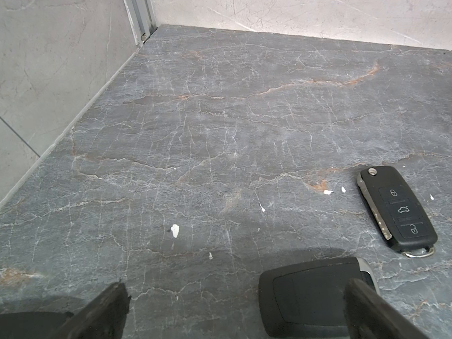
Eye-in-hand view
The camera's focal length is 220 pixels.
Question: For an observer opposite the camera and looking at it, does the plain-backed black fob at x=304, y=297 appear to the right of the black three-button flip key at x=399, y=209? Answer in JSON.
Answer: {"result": "yes"}

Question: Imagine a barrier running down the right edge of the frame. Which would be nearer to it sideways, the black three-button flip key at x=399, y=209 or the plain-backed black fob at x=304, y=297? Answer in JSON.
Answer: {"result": "the black three-button flip key"}

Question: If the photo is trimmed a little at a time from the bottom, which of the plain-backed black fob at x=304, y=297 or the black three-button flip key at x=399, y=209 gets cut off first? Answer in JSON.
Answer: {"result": "the plain-backed black fob"}

